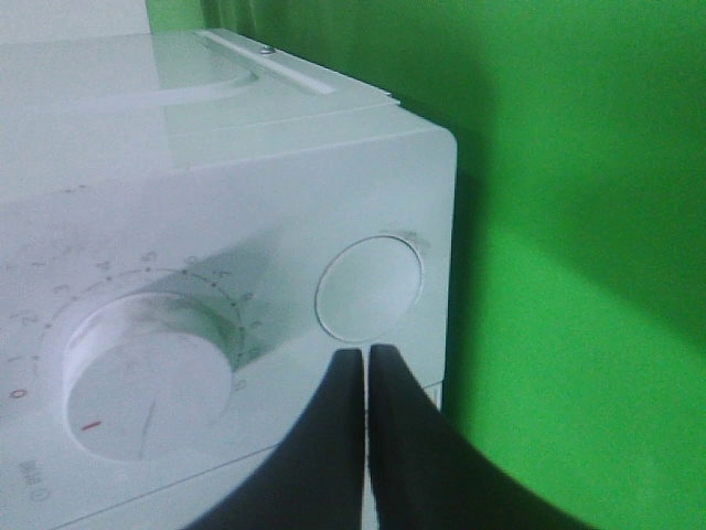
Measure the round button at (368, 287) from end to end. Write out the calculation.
Real span ≈ 3.4 cm
Opposite edges: (326, 330), (409, 246)
Span in the image = √((409 - 326)² + (330 - 246)²) = 118 px
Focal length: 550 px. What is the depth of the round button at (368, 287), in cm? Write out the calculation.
Distance = focal length × real span / span in the image = 550 × 3.4 / 118 = 15.8 cm
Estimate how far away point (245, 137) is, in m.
0.15
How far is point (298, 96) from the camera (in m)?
0.19
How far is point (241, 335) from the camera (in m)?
0.15
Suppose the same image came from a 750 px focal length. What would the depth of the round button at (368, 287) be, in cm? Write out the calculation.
Distance = focal length × real span / span in the image = 750 × 3.4 / 118 = 21.6 cm
